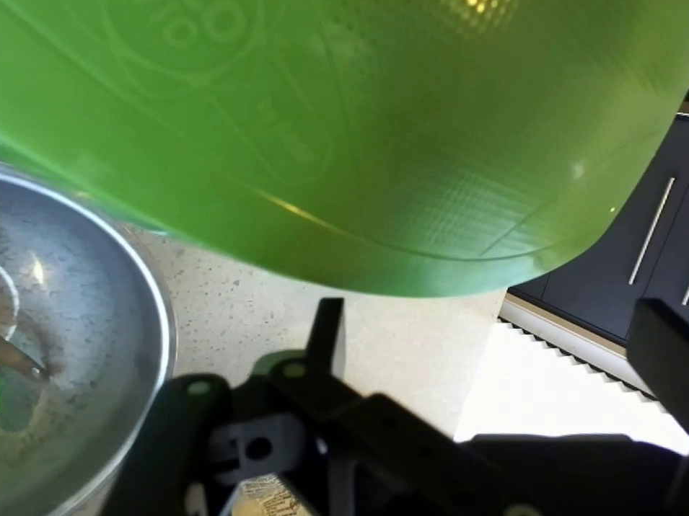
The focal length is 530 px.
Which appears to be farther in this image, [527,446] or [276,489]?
[276,489]

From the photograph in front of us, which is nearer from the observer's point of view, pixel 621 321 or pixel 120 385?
pixel 120 385

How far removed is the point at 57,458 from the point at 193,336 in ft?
0.360

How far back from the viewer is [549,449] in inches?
3.56

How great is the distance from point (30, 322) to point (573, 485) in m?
0.301

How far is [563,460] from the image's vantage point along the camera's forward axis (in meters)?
0.088

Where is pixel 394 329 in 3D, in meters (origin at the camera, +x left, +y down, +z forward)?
(-0.049, 0.070, 0.511)

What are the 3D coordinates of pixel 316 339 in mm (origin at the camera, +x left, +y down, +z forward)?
(7, 20, 130)

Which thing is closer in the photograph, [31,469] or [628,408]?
[31,469]

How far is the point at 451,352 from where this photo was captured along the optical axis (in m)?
0.585

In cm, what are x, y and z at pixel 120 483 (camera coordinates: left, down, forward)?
(3.5, 3.5, 8.5)

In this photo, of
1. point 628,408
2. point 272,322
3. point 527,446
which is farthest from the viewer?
point 628,408

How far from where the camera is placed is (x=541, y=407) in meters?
1.435

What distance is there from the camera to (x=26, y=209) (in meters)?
0.269

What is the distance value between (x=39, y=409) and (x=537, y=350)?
149.1cm

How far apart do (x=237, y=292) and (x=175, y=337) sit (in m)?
0.106

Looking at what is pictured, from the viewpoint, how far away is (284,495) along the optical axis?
0.459 meters

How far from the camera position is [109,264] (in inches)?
11.04

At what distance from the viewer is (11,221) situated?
10.89 inches

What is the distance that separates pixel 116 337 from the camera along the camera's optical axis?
0.303 m

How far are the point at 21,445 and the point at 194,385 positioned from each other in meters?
0.242

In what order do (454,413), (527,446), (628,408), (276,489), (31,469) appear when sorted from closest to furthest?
(527,446)
(31,469)
(276,489)
(454,413)
(628,408)

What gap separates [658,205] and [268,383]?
1.685m
